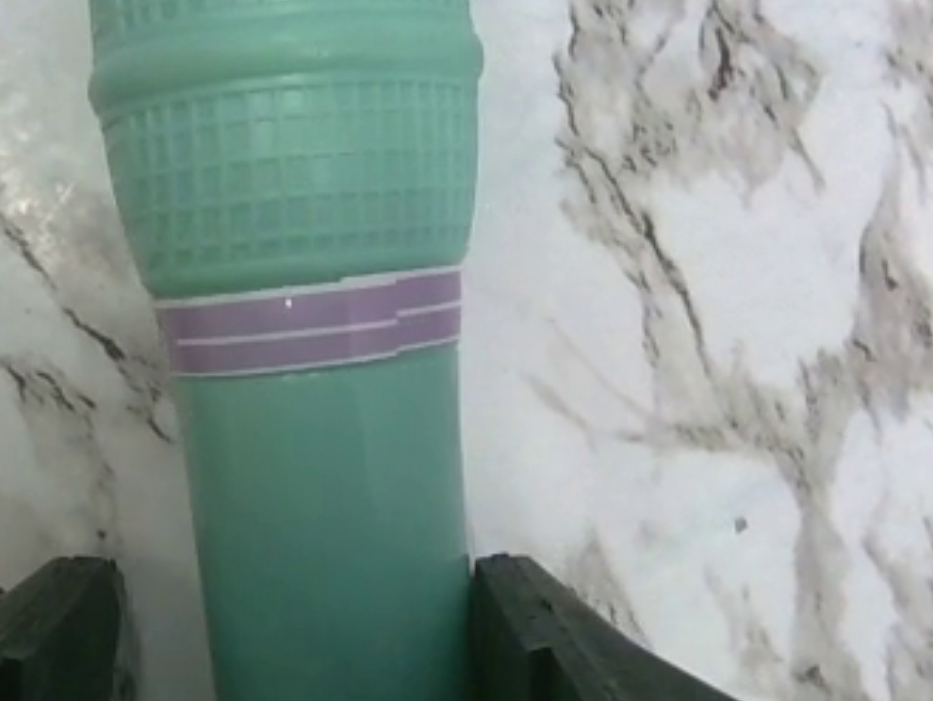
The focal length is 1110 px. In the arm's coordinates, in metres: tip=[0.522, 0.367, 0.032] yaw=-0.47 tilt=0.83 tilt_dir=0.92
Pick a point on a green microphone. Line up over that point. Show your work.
Green microphone: pixel (286, 46)
Spot straight below the gripper: (290, 582)
Offset right in the image ≈ -0.005 m
Offset up in the image ≈ 0.060 m
Image right, in the arm's axes = (cos(yaw), sin(yaw)) = (cos(-0.47), sin(-0.47)) = (0.892, -0.453)
Image up, in the arm's axes = (-sin(yaw), cos(yaw)) = (0.453, 0.892)
Move = offset right × image right + offset up × image up = -0.005 × (0.892, -0.453) + 0.060 × (0.453, 0.892) = (0.023, 0.056) m
Target = tip + move = (0.522, 0.367) + (0.023, 0.056) = (0.545, 0.423) m
Length of the move = √(0.023² + 0.056²) = 0.061 m
Already lined up (within 0.02 m)? 0.061 ≥ 0.02, so no
